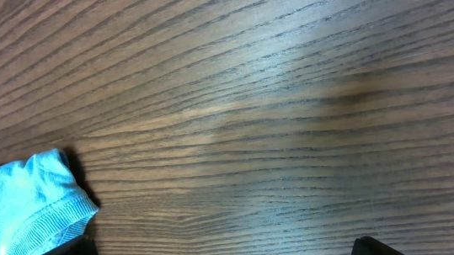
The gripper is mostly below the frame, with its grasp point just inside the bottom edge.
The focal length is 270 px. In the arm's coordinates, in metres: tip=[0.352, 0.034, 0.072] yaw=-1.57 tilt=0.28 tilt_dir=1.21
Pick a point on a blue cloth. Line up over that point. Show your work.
Blue cloth: at (26, 209)
Spot straight below the gripper: (258, 166)
Gap right in the image: about -0.162 m
Gap up in the image: about -0.041 m
Image right, in the arm's axes = (cos(yaw), sin(yaw)) = (cos(-1.57), sin(-1.57)) = (0.001, -1.000)
Image up, in the arm's axes = (-sin(yaw), cos(yaw)) = (1.000, 0.001)
Move = gap right * image right + gap up * image up = -0.162 * (0.001, -1.000) + (-0.041) * (1.000, 0.001) = (-0.041, 0.162) m
Target = tip + move = (0.352, 0.034) + (-0.041, 0.162) = (0.311, 0.196) m
Distance to move = sqrt((-0.041)^2 + 0.162^2) = 0.167 m
Lined up before moving (within 0.02 m)? 0.167 >= 0.02, so no
